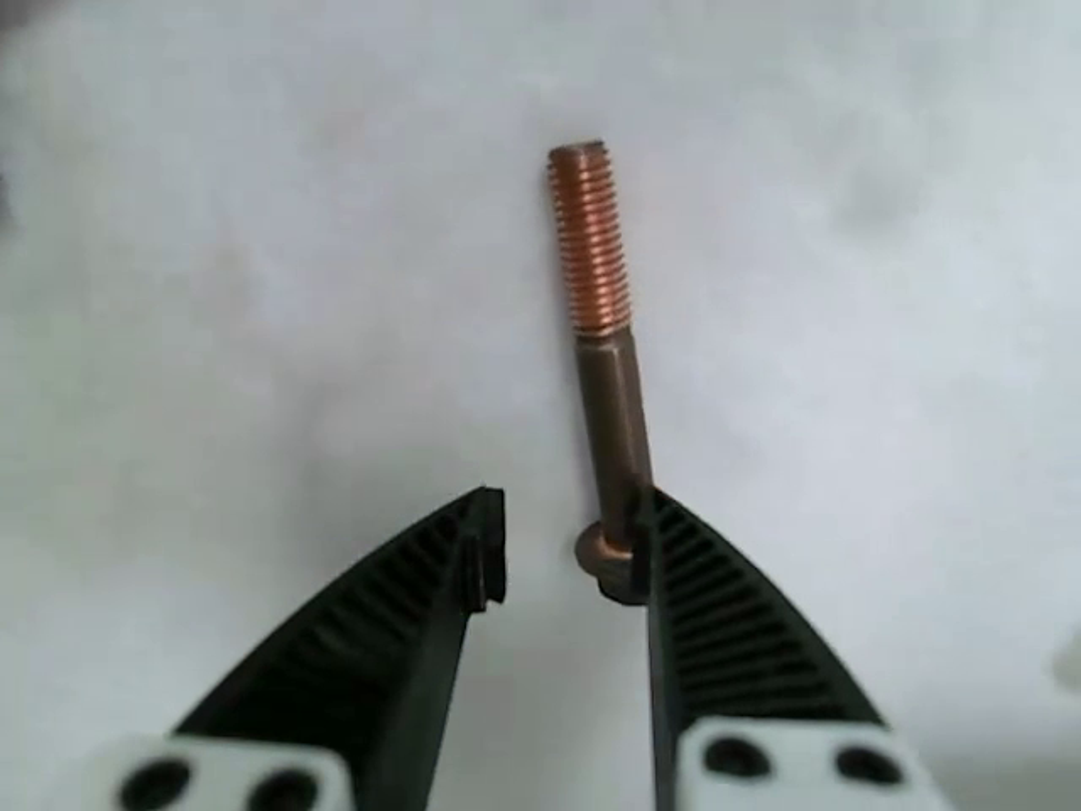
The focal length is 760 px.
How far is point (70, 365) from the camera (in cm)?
13.3
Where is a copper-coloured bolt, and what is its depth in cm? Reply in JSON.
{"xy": [580, 168], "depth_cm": 11.4}
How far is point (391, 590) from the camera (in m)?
0.105
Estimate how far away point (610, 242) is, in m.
0.119
